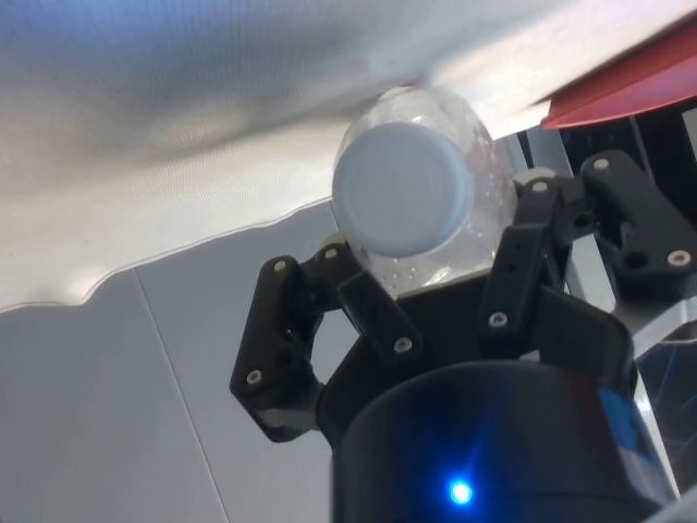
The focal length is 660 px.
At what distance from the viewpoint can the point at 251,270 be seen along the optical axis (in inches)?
51.73

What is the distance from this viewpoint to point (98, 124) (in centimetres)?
14.6

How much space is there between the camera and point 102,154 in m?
0.174

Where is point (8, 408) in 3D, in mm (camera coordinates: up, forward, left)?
(-254, 1263, 647)

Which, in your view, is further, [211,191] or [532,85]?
[532,85]

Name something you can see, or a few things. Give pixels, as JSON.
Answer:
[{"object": "pale cap", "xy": [402, 191]}]

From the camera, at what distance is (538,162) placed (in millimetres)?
1442

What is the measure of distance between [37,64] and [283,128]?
0.408 ft

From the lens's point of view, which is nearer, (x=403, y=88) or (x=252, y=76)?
(x=252, y=76)

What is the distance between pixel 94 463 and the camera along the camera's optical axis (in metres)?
1.291

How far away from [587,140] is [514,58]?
2.232 m

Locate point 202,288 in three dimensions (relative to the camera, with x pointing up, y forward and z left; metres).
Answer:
(-0.029, 1.302, 0.291)

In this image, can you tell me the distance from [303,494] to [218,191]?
114.3 cm

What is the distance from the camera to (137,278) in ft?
4.207

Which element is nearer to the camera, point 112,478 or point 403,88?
point 403,88

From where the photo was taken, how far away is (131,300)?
128.3cm

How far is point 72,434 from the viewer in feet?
4.205
